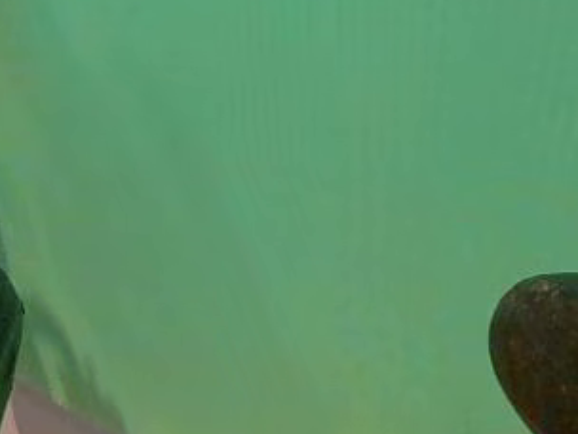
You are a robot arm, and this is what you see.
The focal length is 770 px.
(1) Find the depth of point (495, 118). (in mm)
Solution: About 146 millimeters from the camera.
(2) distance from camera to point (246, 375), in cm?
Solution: Maybe 24 centimeters.
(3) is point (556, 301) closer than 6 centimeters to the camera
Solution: No
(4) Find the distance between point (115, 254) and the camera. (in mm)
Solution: It's about 248 millimeters away.
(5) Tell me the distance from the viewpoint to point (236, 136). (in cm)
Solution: Roughly 19 centimeters.
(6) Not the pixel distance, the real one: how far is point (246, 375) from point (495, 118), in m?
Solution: Approximately 0.13 meters.
